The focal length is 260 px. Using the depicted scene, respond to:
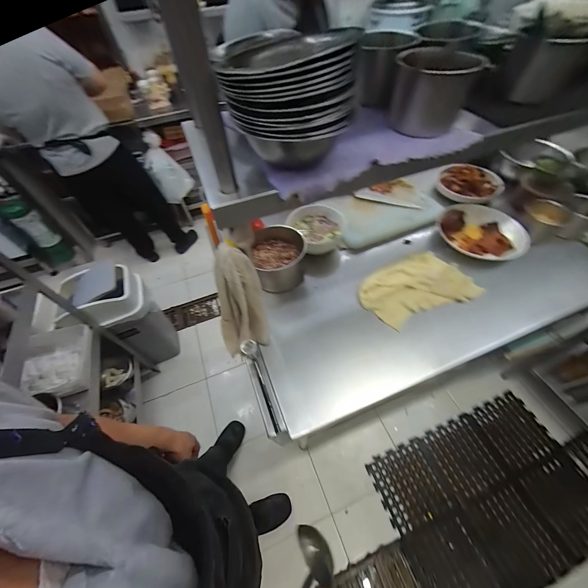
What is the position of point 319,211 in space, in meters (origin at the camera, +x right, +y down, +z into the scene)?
(0.088, -0.289, 0.892)

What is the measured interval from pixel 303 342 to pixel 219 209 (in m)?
0.470

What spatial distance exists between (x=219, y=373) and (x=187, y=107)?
1545 mm

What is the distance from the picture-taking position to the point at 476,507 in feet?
3.641

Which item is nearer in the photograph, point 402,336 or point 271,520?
point 402,336

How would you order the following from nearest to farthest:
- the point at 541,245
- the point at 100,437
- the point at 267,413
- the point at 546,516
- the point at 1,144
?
1. the point at 100,437
2. the point at 267,413
3. the point at 541,245
4. the point at 546,516
5. the point at 1,144

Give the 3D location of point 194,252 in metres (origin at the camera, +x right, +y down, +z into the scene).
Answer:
(-0.754, -0.317, 1.935)

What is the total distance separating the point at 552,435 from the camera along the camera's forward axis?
1.250m

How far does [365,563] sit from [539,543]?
70.3cm

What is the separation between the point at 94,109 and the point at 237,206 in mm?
1445

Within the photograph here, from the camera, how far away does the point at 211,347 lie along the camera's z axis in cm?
159.1

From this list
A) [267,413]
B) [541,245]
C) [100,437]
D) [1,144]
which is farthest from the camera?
[1,144]

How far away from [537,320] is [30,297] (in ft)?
4.918

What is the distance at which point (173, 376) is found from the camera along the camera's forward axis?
1480 millimetres

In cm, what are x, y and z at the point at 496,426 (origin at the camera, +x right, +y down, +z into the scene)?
(102.1, 66.8, 129.1)

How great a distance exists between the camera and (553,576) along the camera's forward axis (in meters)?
0.971

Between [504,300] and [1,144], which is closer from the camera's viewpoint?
[504,300]

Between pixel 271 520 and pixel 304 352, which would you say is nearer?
pixel 304 352

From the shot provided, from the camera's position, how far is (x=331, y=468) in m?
1.209

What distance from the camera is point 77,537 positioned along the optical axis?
0.168 meters

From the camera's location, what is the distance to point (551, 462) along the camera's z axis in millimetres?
1192

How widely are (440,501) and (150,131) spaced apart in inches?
93.99

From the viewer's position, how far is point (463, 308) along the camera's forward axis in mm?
735
